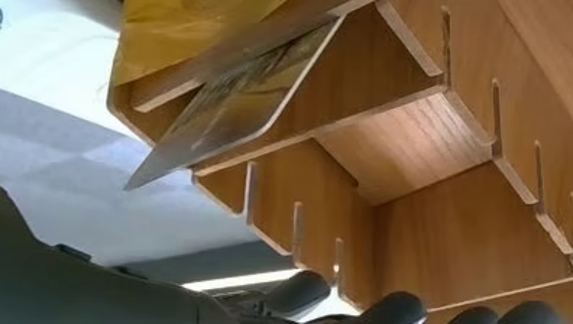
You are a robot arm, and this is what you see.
[request] Of pixel (132, 75) and pixel (365, 259), which has the smaller depth? Reply in plain English.
[reply] Of pixel (132, 75) and pixel (365, 259), the lower depth value goes to pixel (132, 75).
[request] Which is the far one, pixel (180, 88) or pixel (443, 292)? Reply in plain English.
[reply] Between pixel (443, 292) and pixel (180, 88), the one that lies farther from the camera is pixel (443, 292).
[request] Now find how far pixel (449, 284) is from pixel (180, 88). Use inches. Reply in plain English.
[reply] The estimated distance from pixel (449, 284) to pixel (180, 88) is 4.7 in.
